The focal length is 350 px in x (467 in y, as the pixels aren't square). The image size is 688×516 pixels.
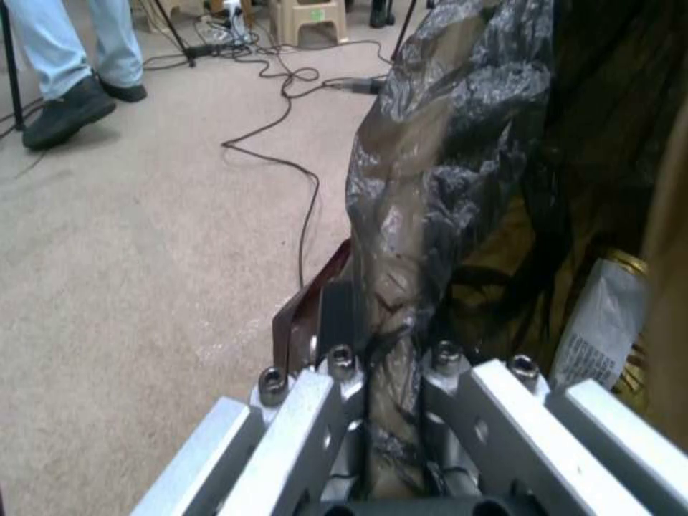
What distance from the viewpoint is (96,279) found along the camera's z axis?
2.590 ft

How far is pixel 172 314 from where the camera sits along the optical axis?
0.725 m

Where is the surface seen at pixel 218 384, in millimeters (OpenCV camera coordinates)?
(-218, 159, 620)

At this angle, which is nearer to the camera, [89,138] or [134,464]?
[134,464]

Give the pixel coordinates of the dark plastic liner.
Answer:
(445, 144)

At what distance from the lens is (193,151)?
1182 mm

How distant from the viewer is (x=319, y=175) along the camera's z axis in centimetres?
108.3

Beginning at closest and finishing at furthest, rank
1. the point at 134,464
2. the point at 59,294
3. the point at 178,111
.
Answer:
1. the point at 134,464
2. the point at 59,294
3. the point at 178,111

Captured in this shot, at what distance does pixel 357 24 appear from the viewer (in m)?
2.231

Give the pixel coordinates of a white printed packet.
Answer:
(598, 325)

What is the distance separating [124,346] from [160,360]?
0.084 m

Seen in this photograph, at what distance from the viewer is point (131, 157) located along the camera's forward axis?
1153mm

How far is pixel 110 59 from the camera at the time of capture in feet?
4.537

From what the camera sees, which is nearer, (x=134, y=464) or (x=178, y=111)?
(x=134, y=464)

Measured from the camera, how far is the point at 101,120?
4.377 feet

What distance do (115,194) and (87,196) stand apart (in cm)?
7.6

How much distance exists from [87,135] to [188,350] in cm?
96.6

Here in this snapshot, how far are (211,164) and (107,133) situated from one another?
460mm

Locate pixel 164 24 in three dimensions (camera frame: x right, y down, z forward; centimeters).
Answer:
(-106.3, -106.6, 208.4)
